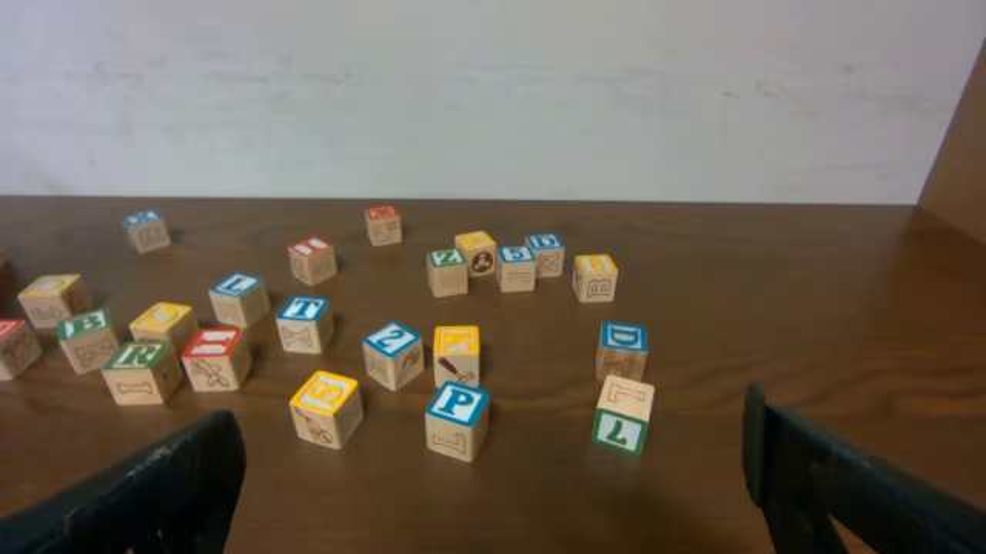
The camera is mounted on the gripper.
Nudge the patterned cube at 392,345 a little rightward in the picture: are the yellow-faced cube at 593,279 and the patterned cube at 392,345 then closer together or further apart?
1. further apart
2. closer together
Answer:
2
Would a coin placed midway between the patterned cube at 392,345 and the yellow-faced cube at 593,279 be on the left of the yellow-faced cube at 593,279 in the photo?
1. no
2. yes
Answer:
2
